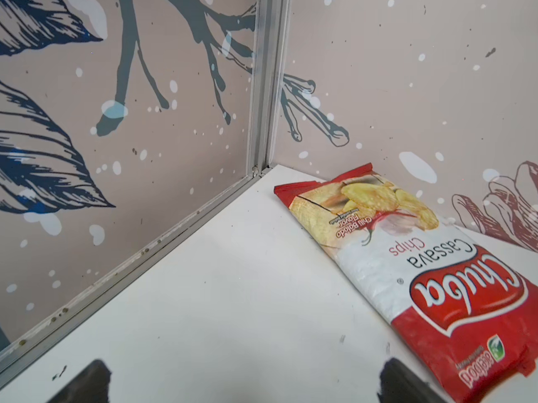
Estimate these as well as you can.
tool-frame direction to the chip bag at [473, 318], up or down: Down.
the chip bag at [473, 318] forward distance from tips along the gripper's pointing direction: 11.5 centimetres.
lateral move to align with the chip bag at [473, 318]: Right by 20.2 centimetres.
